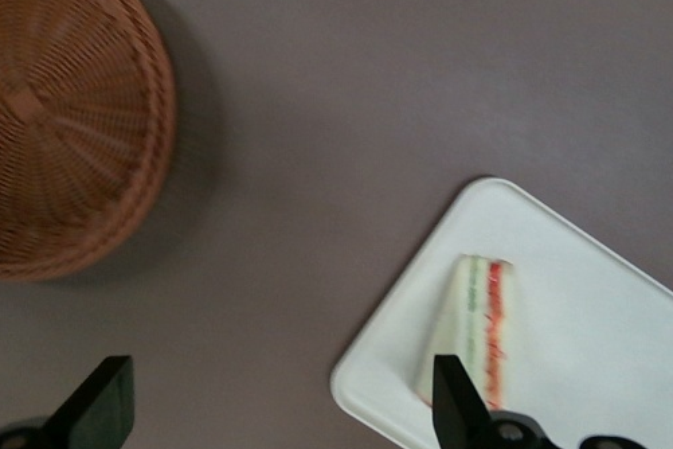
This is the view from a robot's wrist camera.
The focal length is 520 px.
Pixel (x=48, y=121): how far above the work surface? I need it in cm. 1.7 centimetres
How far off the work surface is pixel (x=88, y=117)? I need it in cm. 1.8 centimetres
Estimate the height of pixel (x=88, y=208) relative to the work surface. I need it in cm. 2.0 centimetres
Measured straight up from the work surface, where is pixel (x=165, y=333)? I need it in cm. 0.0 centimetres
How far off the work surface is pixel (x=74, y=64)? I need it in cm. 1.7 centimetres
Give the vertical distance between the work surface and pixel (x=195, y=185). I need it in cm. 0.0 centimetres
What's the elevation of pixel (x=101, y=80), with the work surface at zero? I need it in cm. 1.7 centimetres
